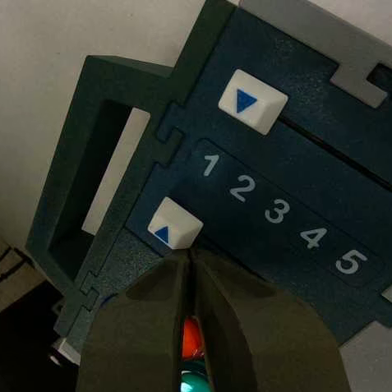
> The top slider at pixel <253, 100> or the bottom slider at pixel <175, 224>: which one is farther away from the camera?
the bottom slider
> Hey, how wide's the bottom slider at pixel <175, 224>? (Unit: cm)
2 cm
